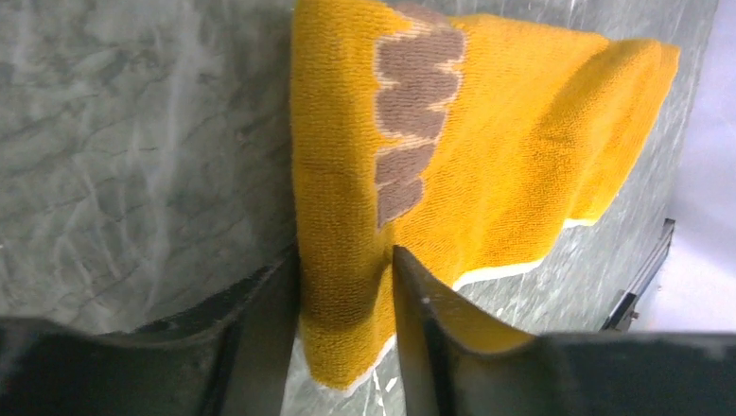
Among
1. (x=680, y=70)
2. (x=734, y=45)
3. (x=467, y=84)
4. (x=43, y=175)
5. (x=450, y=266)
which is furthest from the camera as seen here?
(x=734, y=45)

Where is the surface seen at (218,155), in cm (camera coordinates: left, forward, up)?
(4.5, 12.2, 1.6)

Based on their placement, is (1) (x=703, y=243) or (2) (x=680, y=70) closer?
(2) (x=680, y=70)

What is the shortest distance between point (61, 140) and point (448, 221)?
0.140 metres

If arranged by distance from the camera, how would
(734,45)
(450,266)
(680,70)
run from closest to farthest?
(450,266) → (680,70) → (734,45)

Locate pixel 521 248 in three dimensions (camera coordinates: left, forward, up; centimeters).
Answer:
(-8.2, 21.8, -2.1)

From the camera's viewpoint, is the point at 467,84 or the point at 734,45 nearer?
the point at 467,84

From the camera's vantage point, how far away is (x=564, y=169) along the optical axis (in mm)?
217

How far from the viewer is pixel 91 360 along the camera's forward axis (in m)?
0.032

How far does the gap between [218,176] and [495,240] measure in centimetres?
14.6

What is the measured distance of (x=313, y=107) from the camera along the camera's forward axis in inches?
4.49

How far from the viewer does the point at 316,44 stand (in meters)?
0.109

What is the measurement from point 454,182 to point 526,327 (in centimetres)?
22.1

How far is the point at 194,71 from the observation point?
4.34 inches

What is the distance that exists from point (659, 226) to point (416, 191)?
2.124 feet

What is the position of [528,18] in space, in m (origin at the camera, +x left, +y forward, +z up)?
(-0.085, 0.217, 0.101)

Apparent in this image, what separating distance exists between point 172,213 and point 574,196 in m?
0.202

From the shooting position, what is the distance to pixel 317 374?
0.140 meters

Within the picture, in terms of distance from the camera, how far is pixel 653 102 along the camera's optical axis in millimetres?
253

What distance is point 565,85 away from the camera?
0.703ft

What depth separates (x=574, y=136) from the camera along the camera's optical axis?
21.3 cm

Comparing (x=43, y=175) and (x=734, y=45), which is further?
(x=734, y=45)

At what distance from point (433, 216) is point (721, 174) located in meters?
0.668
